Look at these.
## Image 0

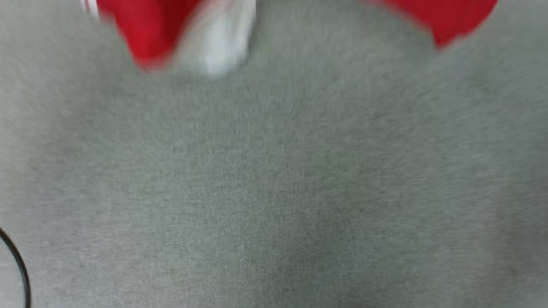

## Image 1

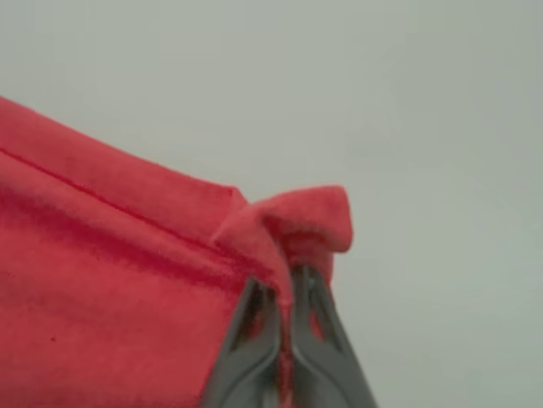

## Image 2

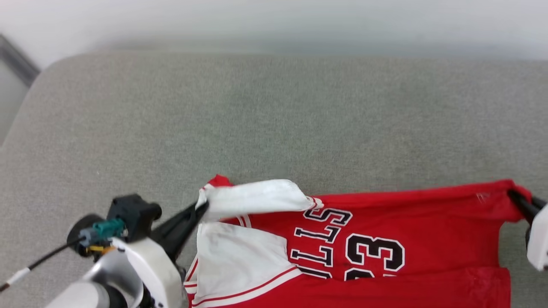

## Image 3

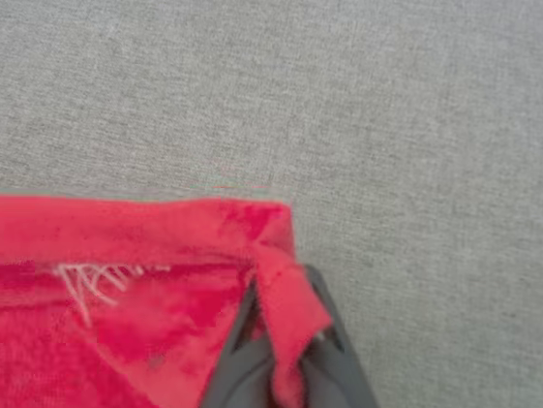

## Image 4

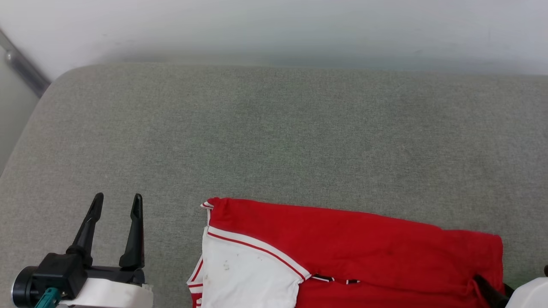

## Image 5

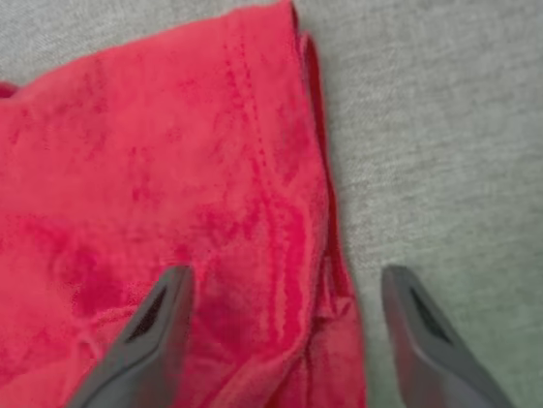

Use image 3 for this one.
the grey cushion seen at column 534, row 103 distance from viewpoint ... 21.4 cm
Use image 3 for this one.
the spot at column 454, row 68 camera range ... 22.3 cm
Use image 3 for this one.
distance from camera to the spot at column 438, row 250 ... 18.4 cm
